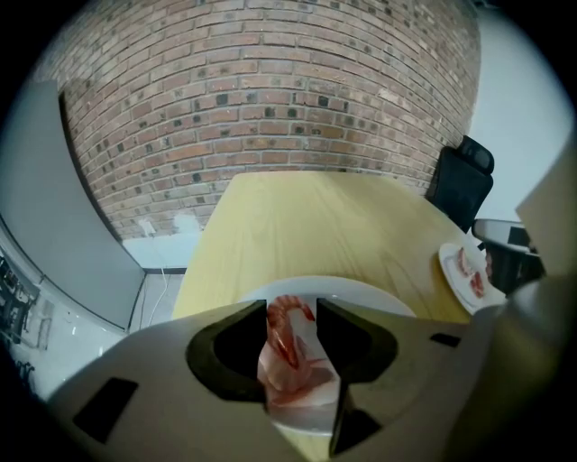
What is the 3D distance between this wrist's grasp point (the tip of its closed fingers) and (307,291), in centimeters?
1.4

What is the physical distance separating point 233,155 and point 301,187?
38.0 centimetres

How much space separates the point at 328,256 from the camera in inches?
6.52

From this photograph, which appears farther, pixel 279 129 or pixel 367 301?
pixel 279 129

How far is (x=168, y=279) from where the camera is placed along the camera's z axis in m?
0.814

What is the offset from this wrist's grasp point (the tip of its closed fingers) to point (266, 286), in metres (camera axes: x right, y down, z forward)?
(-0.030, -0.002, 0.010)

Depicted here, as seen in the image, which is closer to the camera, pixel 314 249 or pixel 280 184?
pixel 314 249

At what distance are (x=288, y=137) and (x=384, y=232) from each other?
50.7 cm

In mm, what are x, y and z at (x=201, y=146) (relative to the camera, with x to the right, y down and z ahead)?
(-360, -346, 438)

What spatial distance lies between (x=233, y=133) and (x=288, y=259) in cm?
54.5

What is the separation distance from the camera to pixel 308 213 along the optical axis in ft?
0.774

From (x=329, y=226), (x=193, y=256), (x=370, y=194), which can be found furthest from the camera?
(x=370, y=194)

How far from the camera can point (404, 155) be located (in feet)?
1.913

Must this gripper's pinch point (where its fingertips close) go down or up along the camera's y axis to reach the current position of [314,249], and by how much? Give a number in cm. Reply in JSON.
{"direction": "up", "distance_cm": 3.0}

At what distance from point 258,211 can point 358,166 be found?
2.065ft

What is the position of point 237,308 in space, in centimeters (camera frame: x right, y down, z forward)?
(-3.5, 5.0, 7.9)

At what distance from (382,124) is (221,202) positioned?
0.766 metres

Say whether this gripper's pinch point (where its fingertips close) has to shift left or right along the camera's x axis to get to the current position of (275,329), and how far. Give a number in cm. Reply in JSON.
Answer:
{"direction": "left", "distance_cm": 2.0}

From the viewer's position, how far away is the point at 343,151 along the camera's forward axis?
55.4cm

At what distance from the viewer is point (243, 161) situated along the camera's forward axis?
20.50 inches

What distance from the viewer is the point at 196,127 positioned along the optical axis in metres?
0.384

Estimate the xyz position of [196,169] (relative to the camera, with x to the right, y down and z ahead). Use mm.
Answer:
(-412, -274, 493)

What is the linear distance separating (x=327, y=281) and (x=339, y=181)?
31.9cm

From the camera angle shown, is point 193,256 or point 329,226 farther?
point 329,226

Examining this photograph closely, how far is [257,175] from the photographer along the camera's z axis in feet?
1.231

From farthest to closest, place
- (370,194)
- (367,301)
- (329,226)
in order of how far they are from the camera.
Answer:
(370,194) > (329,226) > (367,301)

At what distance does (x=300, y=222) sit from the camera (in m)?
0.216
